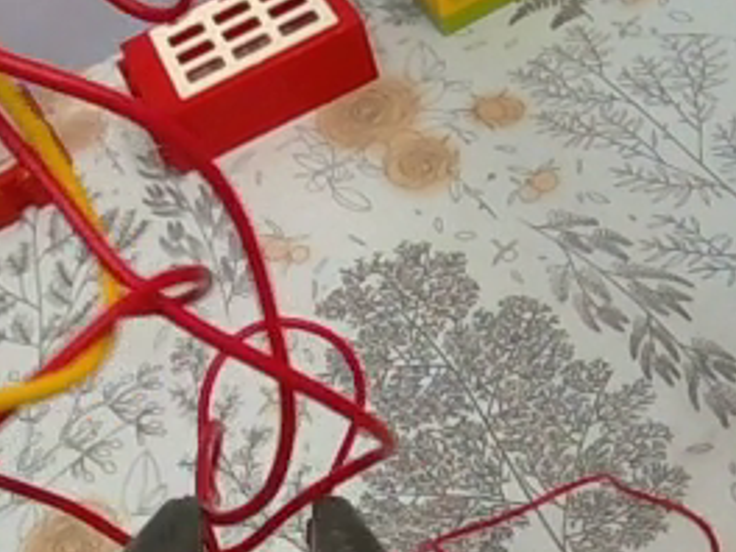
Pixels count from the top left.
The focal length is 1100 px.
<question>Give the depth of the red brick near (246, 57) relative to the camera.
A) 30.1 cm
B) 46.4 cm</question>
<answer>B) 46.4 cm</answer>
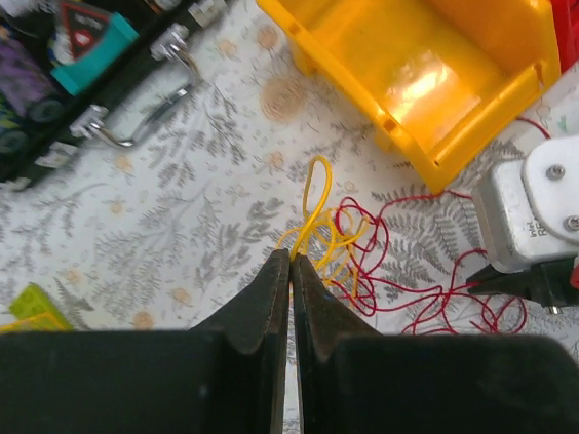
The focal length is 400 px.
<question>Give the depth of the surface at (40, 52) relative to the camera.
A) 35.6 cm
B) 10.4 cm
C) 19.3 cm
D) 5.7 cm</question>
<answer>A) 35.6 cm</answer>
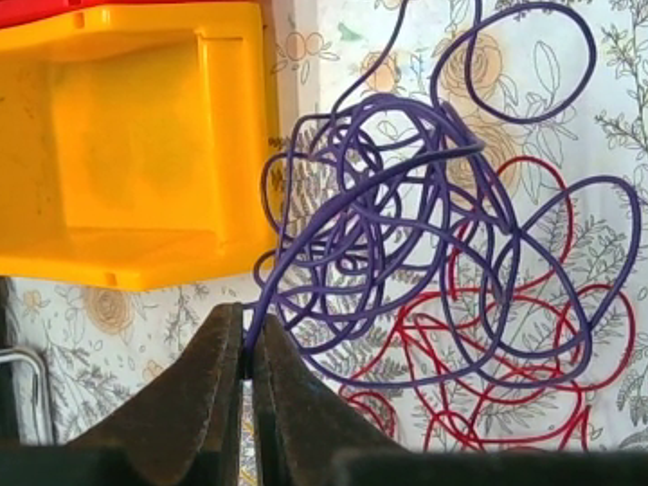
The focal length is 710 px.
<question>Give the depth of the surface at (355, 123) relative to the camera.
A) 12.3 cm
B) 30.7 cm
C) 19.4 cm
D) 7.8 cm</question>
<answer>B) 30.7 cm</answer>
